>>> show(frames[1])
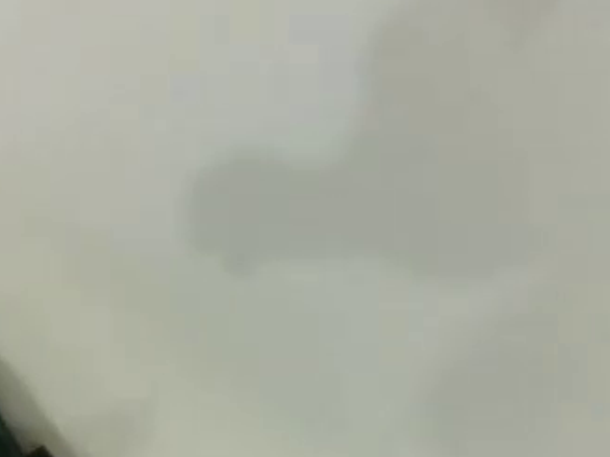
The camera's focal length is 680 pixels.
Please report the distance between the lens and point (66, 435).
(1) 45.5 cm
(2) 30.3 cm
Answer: 2
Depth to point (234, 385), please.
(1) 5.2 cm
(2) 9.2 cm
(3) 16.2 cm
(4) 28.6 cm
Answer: 4
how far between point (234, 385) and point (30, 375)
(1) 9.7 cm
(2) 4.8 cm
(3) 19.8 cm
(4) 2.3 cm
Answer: 1
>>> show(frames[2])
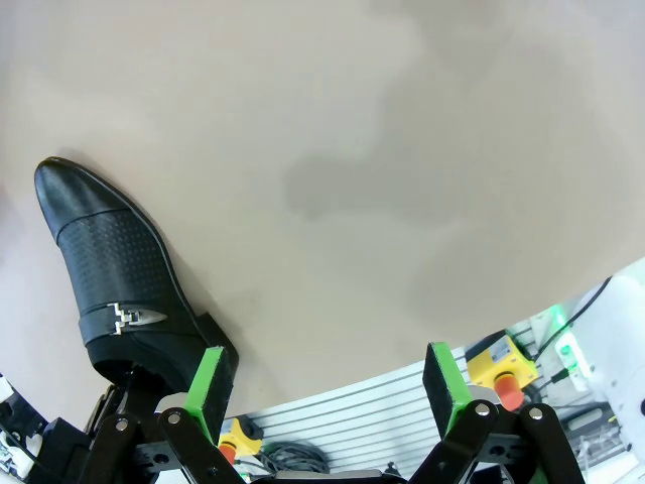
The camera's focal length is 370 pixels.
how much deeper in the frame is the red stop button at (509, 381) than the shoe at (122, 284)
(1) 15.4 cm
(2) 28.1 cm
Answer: 1
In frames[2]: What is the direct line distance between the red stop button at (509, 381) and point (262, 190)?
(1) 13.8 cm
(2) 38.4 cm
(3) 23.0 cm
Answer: 2
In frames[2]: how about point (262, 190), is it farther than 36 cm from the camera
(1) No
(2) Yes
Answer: 1
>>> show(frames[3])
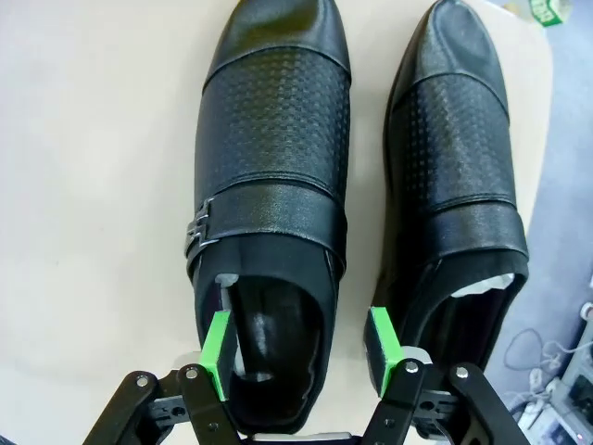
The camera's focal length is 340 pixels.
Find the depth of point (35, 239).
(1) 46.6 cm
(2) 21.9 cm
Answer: 2
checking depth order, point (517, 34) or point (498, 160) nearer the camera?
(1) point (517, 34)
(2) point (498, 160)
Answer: 2
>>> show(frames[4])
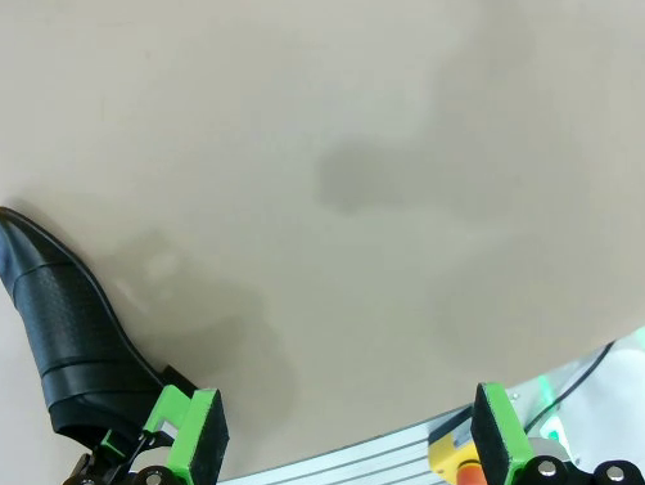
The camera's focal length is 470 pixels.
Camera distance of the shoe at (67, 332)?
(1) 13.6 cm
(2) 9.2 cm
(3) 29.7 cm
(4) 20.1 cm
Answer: 3
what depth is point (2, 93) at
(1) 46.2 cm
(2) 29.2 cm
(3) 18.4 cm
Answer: 2
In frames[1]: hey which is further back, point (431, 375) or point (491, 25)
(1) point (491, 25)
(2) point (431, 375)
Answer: 2
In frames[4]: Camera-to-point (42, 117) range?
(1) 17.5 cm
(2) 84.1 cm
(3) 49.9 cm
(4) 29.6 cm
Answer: 4
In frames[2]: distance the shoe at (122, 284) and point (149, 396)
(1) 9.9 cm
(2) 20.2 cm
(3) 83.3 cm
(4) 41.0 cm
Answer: 1
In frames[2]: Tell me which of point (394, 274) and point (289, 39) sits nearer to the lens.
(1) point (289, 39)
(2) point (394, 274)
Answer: 1
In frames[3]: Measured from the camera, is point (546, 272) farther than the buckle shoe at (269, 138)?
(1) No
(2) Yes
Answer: 2
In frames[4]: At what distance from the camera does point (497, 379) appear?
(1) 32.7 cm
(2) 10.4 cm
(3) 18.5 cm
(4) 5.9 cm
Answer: 1
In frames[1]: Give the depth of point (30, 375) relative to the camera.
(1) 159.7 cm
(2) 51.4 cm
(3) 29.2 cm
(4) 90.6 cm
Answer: 3
